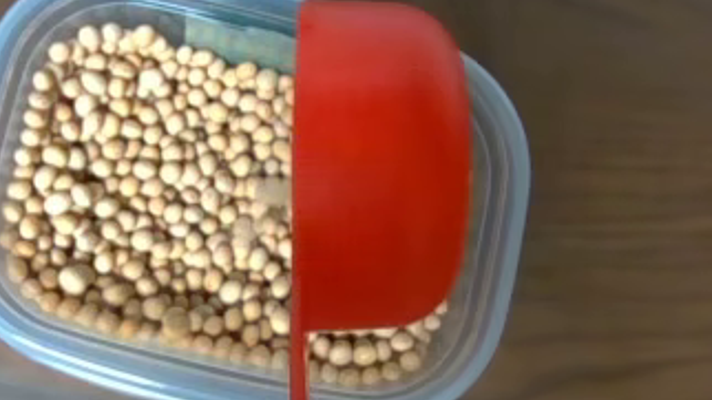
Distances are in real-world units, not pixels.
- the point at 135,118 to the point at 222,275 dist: 55 mm.
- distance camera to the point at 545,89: 305 mm.
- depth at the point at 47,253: 200 mm.
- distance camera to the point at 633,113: 313 mm.
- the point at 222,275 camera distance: 216 mm.
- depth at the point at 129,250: 209 mm.
